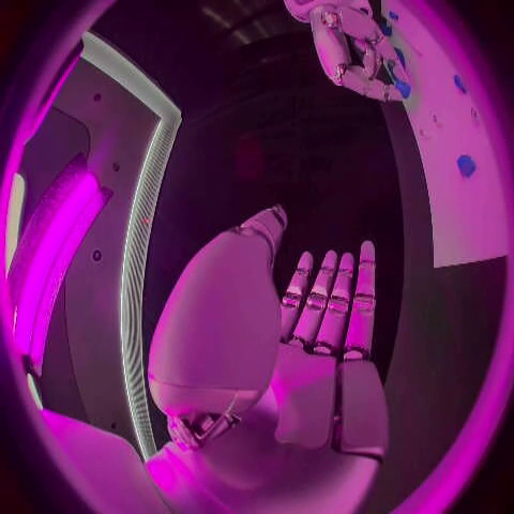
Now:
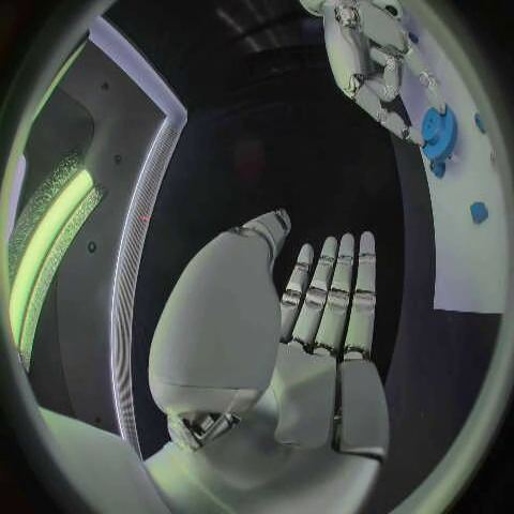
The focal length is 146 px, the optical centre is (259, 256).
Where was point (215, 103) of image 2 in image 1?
[208, 100]
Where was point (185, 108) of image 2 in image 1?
[179, 108]
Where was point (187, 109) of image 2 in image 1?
[181, 109]
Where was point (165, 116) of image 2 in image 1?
[159, 118]
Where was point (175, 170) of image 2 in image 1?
[173, 171]
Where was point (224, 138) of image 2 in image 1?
[220, 134]
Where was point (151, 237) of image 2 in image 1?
[155, 239]
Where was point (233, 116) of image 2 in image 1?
[228, 110]
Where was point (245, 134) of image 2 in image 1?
[241, 127]
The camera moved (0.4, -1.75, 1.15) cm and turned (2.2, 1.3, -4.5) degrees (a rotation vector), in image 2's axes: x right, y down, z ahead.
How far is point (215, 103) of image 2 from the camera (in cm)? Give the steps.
Match in image 1: (208, 100)
Lens distortion: too large to triangulate
Depth by eye: about 113.2 cm
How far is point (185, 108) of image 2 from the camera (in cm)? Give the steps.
Match in image 1: (179, 108)
Lens distortion: too large to triangulate
Depth by eye: about 120.5 cm
